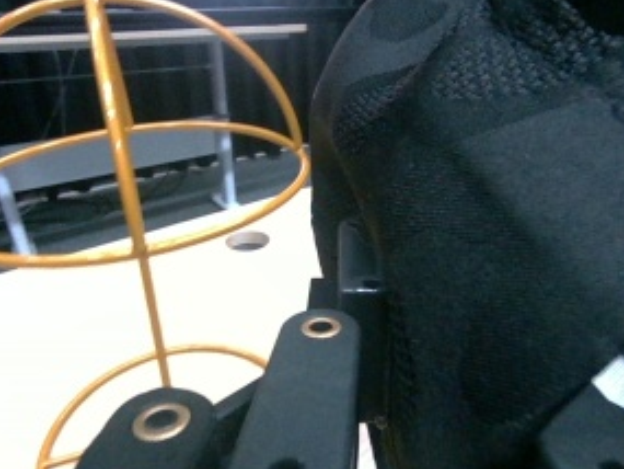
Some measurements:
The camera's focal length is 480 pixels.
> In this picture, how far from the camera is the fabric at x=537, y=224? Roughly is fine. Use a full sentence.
The fabric at x=537, y=224 appears at a camera distance of 6 cm.
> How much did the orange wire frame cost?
The photo can't show what the orange wire frame cost.
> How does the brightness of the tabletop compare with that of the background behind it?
The tabletop is brightly lit and looks washed out, while the background is much darker.
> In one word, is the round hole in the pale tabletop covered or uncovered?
Uncovered
